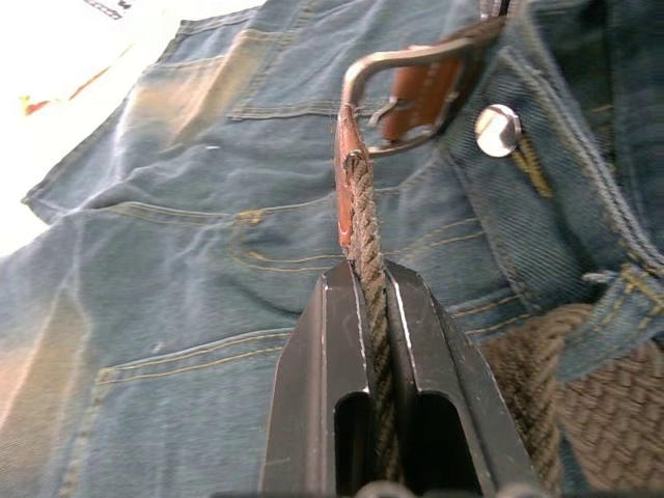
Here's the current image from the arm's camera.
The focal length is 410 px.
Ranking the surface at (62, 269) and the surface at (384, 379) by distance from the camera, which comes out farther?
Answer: the surface at (62, 269)
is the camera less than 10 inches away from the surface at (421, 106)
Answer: yes
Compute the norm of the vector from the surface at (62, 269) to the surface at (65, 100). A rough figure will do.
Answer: 16 inches
